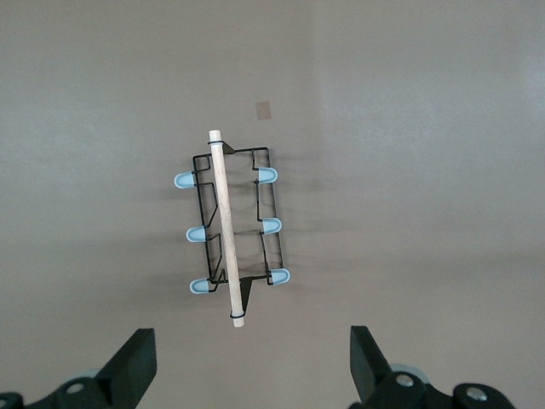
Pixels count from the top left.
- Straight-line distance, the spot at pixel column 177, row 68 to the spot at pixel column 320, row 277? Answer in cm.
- That's roughly 44.0 centimetres.
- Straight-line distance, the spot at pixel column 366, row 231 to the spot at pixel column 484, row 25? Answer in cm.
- That's roughly 40.3 centimetres.
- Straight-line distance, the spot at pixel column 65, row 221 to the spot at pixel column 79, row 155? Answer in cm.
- That's roughly 12.1 centimetres.
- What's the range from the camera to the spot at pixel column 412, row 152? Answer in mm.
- Approximately 578 millimetres.
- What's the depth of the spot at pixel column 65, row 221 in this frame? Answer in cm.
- Roughly 58.1 centimetres from the viewpoint.
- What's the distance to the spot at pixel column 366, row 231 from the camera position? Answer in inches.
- 23.2 inches.
